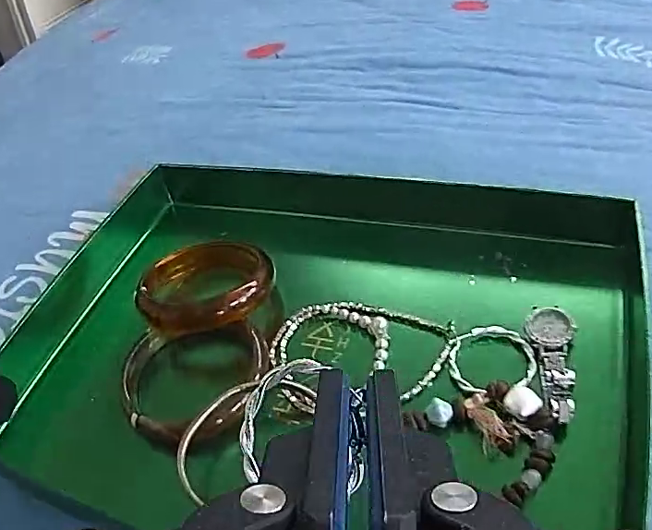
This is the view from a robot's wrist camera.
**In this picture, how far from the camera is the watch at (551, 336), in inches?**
Looks like 9.5 inches.

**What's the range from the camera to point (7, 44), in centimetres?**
Maybe 138.3 centimetres.

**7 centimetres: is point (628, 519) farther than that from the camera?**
Yes.

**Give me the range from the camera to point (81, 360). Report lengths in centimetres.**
Maybe 29.3 centimetres.

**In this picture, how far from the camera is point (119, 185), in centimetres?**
Its depth is about 42.9 centimetres.

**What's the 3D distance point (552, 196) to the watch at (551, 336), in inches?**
Somewhere around 3.2 inches.

